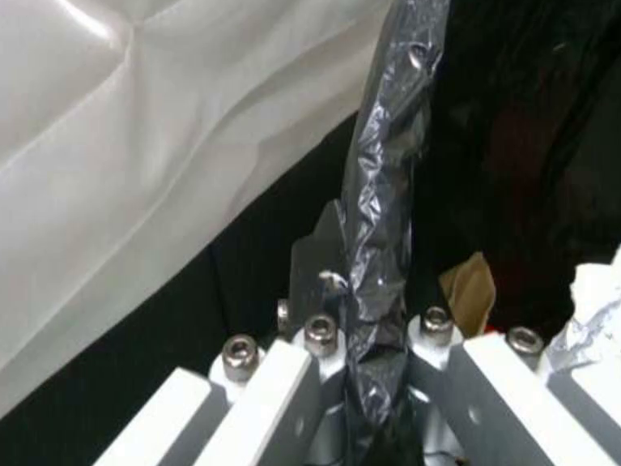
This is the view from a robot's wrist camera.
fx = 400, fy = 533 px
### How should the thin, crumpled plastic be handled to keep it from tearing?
Grip it gently and pull slowly

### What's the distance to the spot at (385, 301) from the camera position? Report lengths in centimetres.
9.8

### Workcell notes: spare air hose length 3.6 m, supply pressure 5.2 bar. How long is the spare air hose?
The spare air hose is 3.6 m long.

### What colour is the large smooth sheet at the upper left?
White or off-white

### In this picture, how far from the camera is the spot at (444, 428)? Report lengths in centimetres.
9.6

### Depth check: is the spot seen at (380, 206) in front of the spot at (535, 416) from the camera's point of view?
no

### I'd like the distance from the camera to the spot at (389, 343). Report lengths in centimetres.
9.5

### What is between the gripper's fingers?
A crinkled strip of dark, shiny plastic

